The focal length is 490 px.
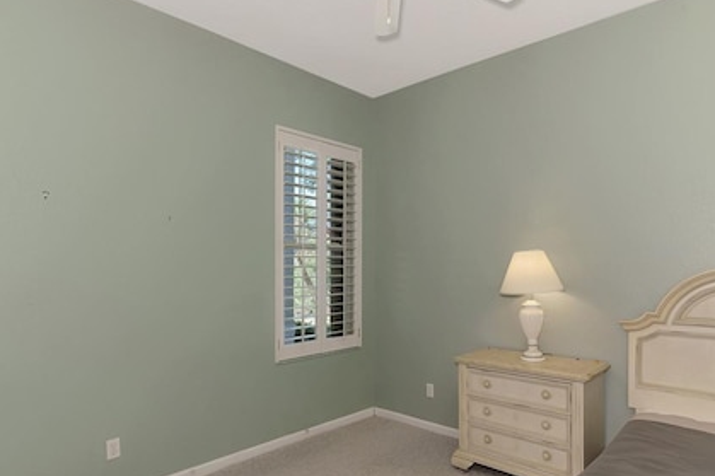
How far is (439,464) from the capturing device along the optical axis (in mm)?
3053

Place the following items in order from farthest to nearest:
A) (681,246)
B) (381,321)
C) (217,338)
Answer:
1. (381,321)
2. (217,338)
3. (681,246)

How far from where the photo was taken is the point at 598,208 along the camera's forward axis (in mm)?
2893

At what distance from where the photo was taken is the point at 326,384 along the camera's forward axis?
3761 mm

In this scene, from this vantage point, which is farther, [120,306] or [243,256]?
[243,256]

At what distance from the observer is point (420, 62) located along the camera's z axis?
356 cm

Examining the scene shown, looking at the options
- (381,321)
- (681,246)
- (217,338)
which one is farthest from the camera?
(381,321)

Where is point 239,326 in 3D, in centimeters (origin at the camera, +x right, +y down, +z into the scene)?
(-77, 59, 327)

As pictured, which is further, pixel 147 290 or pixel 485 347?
pixel 485 347

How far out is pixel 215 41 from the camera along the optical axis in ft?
10.7

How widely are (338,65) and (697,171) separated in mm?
2436

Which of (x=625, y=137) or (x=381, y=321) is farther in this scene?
(x=381, y=321)

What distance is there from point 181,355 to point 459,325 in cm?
192

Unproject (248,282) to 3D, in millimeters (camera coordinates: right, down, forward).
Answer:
(-724, 306, 3334)

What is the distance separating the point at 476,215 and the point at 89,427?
8.87 feet

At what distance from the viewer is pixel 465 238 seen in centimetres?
358

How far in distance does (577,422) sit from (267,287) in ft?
7.01

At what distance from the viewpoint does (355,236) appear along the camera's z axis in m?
4.05

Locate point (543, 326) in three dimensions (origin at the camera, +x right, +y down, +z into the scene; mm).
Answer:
(1231, 588, 3104)

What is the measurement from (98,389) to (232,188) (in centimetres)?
141

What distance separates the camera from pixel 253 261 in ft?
11.1

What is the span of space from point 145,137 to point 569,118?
2561 mm

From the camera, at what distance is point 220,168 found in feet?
10.6
